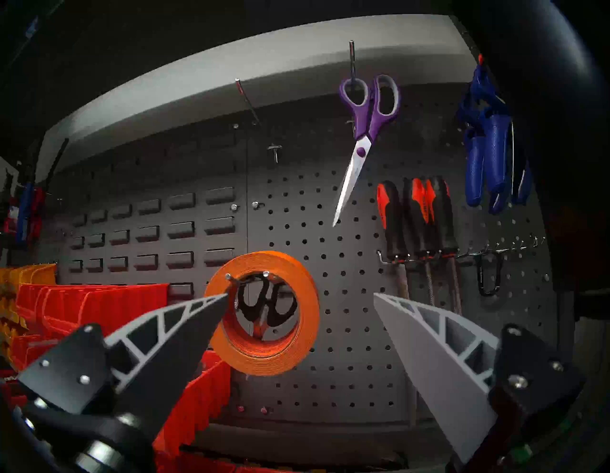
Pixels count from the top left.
Q: the depth at the surface at (326, 170)? Answer in a sentence.
A: It's roughly 351 mm from the lens.
Q: Which of the surface at (369, 107) and the pegboard seen at (346, 297) is at the greater distance from the camera? Tell me briefly.
A: Probably the pegboard seen at (346, 297).
Q: Could you figure out which of the surface at (104, 63) and the surface at (112, 106) is farther away? Tell me briefly.
A: The surface at (112, 106).
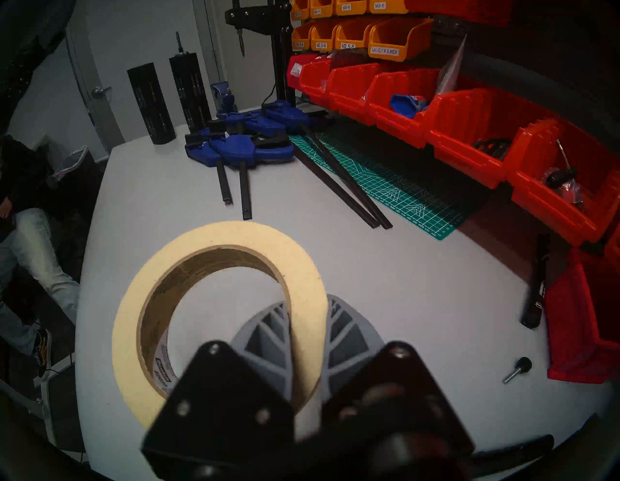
Q: the depth at the cream tape roll seen at (134, 318)? Answer in a sentence.
A: It's roughly 107 mm from the lens.
Q: Which of the surface at (335, 19) and the surface at (501, 224) is at the greater distance from the camera? Tell me briefly.
A: Probably the surface at (335, 19).
Q: Could you figure out which of the surface at (85, 175) and the surface at (212, 84) is farther away? Tell me briefly.
A: The surface at (85, 175).
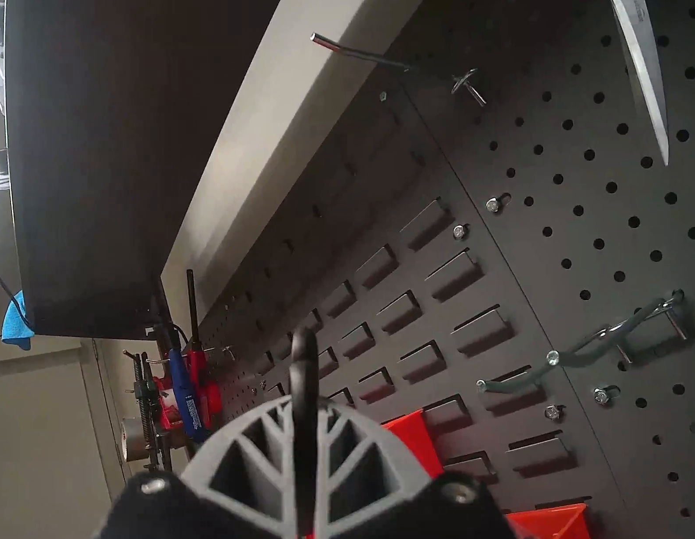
Q: the depth at the surface at (677, 502)? Answer in a sentence.
A: It's roughly 234 mm from the lens.
Q: Which of the surface at (1, 17) and the double hook seen at (523, 382) is at the greater distance from the camera? Tell me briefly.
A: Probably the surface at (1, 17).
Q: Could you figure out which of the surface at (437, 120) and the surface at (111, 384) is farther away? Tell me briefly.
A: The surface at (111, 384).
